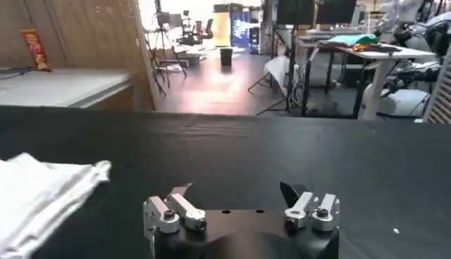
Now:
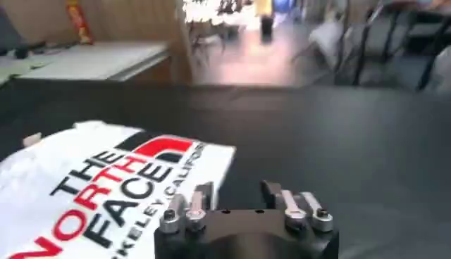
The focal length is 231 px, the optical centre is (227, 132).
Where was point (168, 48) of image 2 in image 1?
[130, 78]
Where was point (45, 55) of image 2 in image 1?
out of view
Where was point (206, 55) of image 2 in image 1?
[168, 82]
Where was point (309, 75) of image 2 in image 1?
[265, 102]
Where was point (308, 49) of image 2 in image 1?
[264, 79]
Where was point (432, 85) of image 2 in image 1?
[362, 110]
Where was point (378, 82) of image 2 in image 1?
[323, 109]
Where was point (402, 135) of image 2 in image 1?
[313, 150]
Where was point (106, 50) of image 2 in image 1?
[65, 77]
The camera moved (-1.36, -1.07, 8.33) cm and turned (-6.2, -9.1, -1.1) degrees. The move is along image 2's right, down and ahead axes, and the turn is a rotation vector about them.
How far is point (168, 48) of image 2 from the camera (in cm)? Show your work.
Same point in image 1: (130, 78)
Lens distortion: small
Without the rotation = (130, 78) rotated by (6.2, 9.1, 1.1) degrees = (170, 53)
Disparity in y = 53 - 48 = 5 px, too small to triangulate
Depth ≈ 106.4 cm
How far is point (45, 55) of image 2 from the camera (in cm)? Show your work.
Same point in image 1: out of view, so can't triangulate
Depth ≈ 109.0 cm
